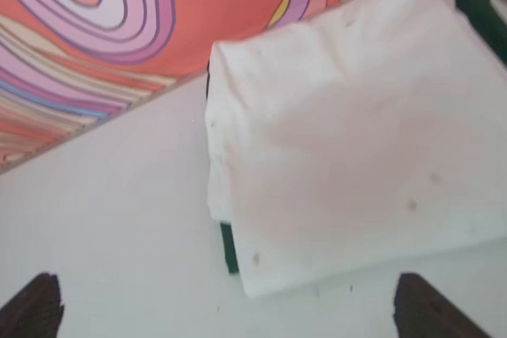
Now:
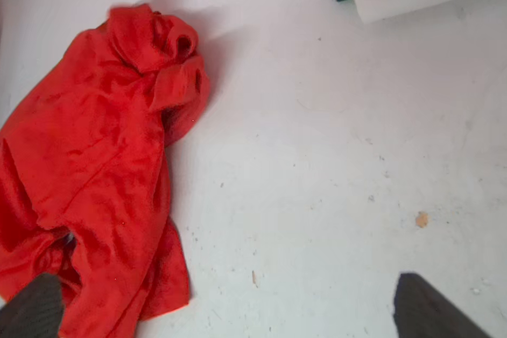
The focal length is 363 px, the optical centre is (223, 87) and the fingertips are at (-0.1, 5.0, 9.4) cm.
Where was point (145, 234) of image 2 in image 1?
out of view
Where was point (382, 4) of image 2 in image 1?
[261, 283]
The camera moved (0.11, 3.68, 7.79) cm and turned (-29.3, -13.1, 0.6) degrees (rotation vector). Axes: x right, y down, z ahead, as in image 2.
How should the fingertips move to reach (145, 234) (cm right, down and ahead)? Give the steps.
In image 1: out of view, so can't triangulate
Depth by eye: about 26.8 cm
Right of the camera: about -5.8 cm
Down from the camera: about 10.2 cm
Offset = (right, down, depth) - fingertips = (-5.8, 10.2, 26.8) - (-0.1, 5.0, 9.4) = (-5.7, 5.2, 17.4) cm
Between the fingers? no
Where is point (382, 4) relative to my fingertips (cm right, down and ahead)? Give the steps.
In image 1: (261, 283)
Lens distortion: small, but non-square pixels can throw off triangulation
Depth by eye: about 21.1 cm
Right of the camera: about 9.3 cm
Down from the camera: about -4.5 cm
Offset = (right, down, depth) - fingertips = (9.3, -4.5, 21.1) - (-0.1, 5.0, 9.4) = (9.4, -9.5, 11.7) cm
Between the fingers? no
